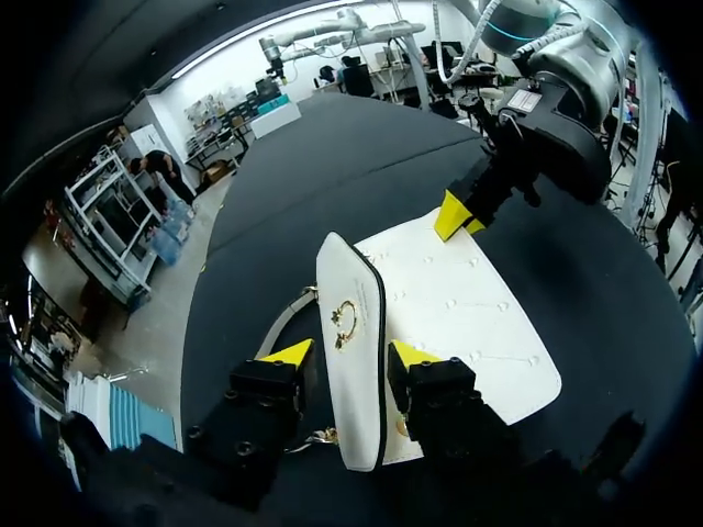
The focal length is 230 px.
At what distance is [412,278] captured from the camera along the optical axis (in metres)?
0.185

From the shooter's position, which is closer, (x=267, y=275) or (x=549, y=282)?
(x=549, y=282)

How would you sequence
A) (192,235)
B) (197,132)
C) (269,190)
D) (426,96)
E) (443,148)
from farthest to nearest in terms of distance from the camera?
(197,132)
(192,235)
(426,96)
(269,190)
(443,148)

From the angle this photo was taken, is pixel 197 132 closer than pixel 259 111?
No

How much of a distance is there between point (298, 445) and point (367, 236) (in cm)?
26.0

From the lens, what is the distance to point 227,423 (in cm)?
5.4

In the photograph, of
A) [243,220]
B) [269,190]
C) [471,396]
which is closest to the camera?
[471,396]

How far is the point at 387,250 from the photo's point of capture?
0.695 ft

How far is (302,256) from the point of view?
32.5 cm

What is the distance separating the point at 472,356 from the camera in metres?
0.128

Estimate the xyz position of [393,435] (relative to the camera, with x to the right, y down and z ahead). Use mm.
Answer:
(26, 108, 112)

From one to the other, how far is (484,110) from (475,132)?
42.6cm

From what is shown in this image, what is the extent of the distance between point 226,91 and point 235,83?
25.5 cm

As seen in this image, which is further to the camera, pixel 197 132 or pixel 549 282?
pixel 197 132

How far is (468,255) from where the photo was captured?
0.175 meters

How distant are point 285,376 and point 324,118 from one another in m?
1.112

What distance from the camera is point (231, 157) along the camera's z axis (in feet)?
13.992

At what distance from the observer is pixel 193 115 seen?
3.562m

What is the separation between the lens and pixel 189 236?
2775 millimetres

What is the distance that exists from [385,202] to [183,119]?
5905mm

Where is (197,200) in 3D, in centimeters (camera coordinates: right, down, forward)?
(-312.9, -122.9, 385.5)

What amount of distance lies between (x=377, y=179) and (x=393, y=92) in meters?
5.104

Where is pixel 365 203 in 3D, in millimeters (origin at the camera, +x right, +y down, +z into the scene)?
(22, -91, 361)
